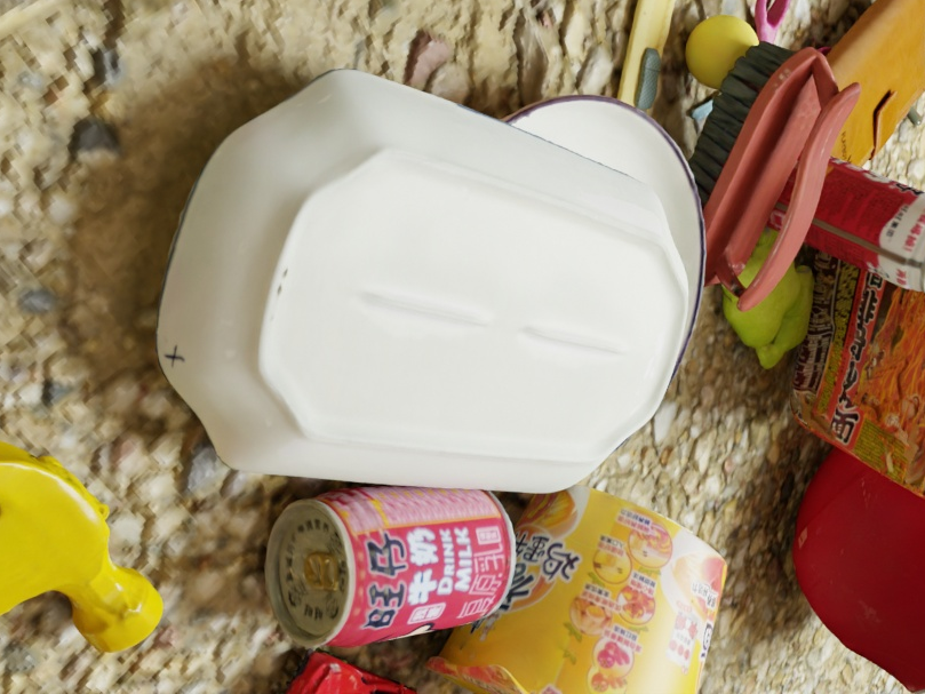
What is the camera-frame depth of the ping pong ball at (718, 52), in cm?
57.4
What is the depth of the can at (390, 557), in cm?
46.5
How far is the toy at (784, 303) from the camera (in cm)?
67.8
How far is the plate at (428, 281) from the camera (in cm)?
44.0
